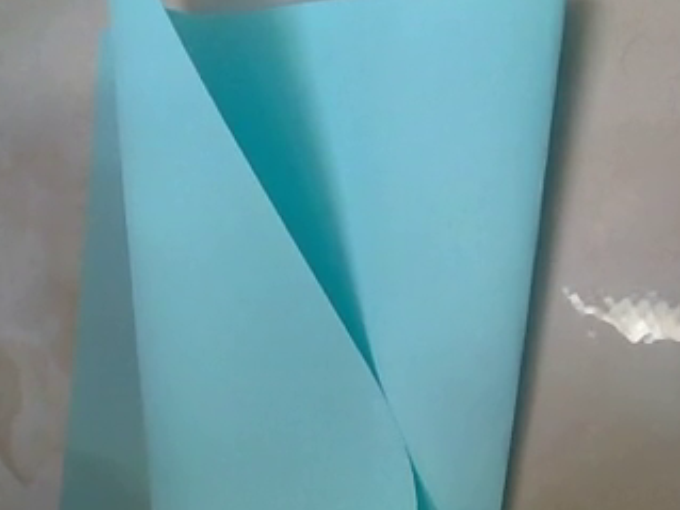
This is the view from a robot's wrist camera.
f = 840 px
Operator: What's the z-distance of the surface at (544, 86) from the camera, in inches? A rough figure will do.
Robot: 3in, roughly.
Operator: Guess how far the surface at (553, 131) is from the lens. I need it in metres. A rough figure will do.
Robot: I'd say 0.08m.
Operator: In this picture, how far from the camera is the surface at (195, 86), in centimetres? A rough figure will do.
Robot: 10cm.
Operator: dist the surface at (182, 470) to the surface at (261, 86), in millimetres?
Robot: About 49mm, straight-line.
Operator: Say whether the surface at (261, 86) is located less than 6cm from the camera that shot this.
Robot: Nope.
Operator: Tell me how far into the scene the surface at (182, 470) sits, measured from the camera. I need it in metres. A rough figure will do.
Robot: It's roughly 0.10m from the lens.
